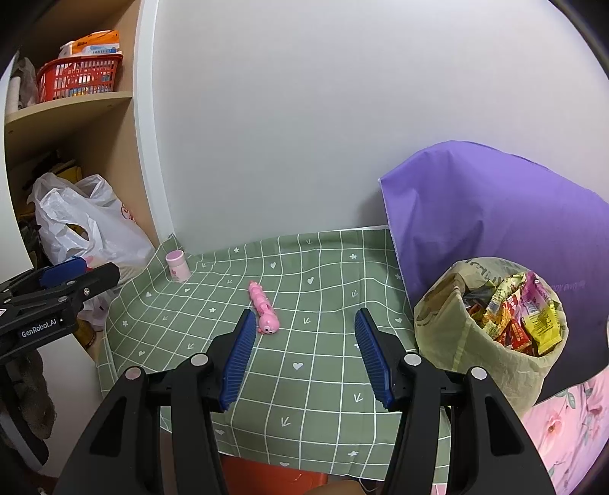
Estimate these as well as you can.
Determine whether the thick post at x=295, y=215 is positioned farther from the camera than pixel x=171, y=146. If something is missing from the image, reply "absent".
absent
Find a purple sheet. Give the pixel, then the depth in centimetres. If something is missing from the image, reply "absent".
x=495, y=213, 31.7 cm
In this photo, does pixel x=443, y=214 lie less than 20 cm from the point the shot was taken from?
no
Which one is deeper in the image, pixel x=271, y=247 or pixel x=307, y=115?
pixel x=271, y=247
